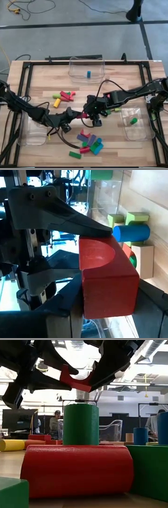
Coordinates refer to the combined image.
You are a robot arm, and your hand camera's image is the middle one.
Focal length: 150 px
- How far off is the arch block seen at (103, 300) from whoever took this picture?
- 8.1 centimeters.
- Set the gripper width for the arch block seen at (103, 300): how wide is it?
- Looks like 2.9 centimeters.
